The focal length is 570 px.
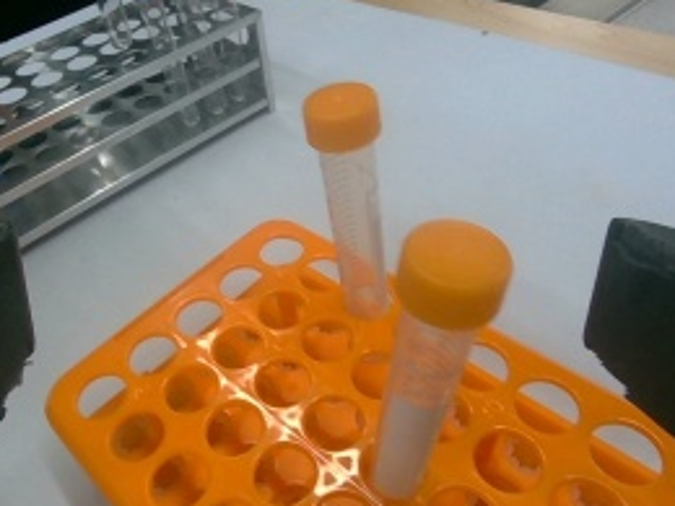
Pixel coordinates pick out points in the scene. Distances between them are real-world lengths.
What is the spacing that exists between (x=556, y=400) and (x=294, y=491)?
8.9cm

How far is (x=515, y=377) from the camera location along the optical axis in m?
0.18

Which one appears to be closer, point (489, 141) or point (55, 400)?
point (55, 400)

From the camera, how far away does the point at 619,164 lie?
334 mm

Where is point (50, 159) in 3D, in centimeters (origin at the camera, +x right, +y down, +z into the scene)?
(-16.5, -5.4, 30.5)

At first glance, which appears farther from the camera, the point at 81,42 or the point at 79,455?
the point at 81,42

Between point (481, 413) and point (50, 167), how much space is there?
0.26 m

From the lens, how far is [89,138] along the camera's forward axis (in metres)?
0.31

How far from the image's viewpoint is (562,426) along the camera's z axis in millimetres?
173

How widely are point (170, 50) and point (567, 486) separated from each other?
0.955 ft

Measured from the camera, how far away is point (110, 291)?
0.29 meters

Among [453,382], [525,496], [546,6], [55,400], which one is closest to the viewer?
[453,382]

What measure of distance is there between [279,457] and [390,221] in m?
0.17

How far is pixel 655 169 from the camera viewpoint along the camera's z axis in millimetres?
328

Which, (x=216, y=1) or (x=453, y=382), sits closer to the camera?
(x=453, y=382)

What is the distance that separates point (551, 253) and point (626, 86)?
17.1 cm

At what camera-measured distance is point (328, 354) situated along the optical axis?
0.20m

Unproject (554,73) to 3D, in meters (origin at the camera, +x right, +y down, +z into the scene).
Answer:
(0.149, -0.125, 0.410)

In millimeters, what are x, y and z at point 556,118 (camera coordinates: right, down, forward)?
(135, -85, 371)

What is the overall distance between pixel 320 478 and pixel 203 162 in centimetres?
25.0

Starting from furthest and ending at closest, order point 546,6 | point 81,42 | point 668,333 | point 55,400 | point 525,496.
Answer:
point 546,6
point 81,42
point 55,400
point 525,496
point 668,333

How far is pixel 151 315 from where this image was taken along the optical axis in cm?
20.9

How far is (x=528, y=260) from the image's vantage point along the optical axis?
11.25 inches
